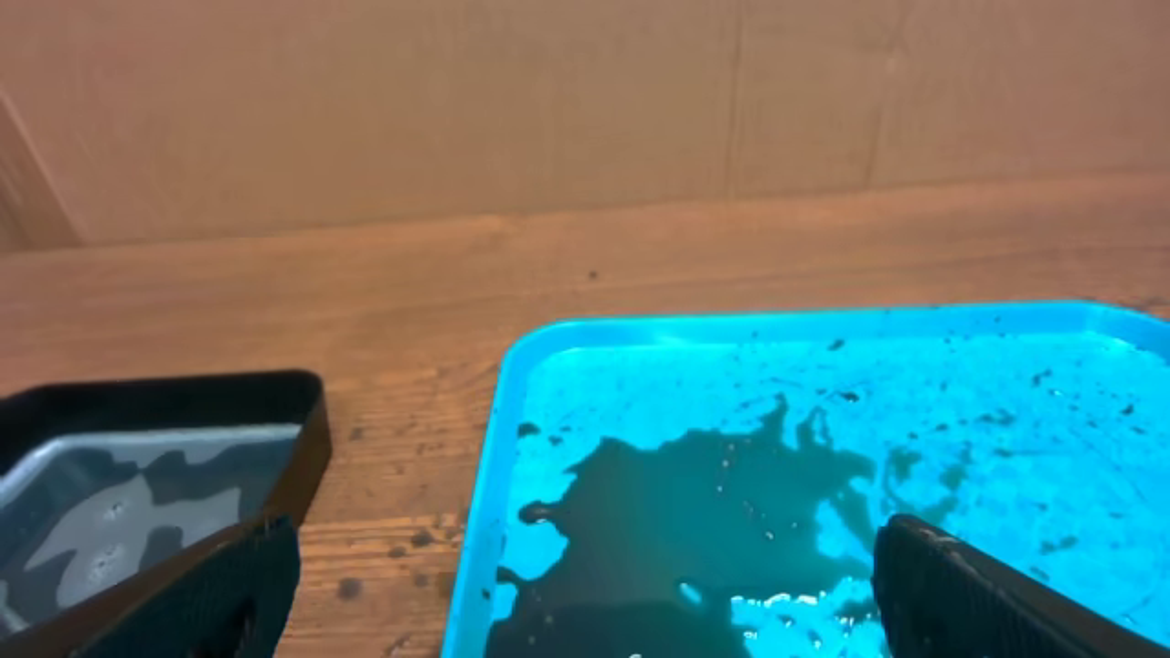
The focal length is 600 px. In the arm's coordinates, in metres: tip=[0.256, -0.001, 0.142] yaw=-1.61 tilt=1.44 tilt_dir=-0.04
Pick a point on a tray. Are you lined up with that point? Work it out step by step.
Tray: at (713, 445)
Going straight down, the gripper lands: below the picture
Offset right in the picture ≈ 0.061 m
Offset up in the picture ≈ 0.168 m
Picture right, in the arm's axes = (cos(yaw), sin(yaw)) = (cos(-1.61), sin(-1.61)) = (-0.039, -0.999)
Picture up, in the arm's axes = (-sin(yaw), cos(yaw)) = (0.999, -0.039)
Move = offset right × picture right + offset up × picture up = 0.061 × (-0.039, -0.999) + 0.168 × (0.999, -0.039) = (0.165, -0.067) m
New position = tip + move = (0.256, -0.001) + (0.165, -0.067) = (0.421, -0.068) m
Distance to move = √(0.165² + (-0.067)²) = 0.178 m
Lined up (within 0.02 m)? 0.178 ≥ 0.02, so no
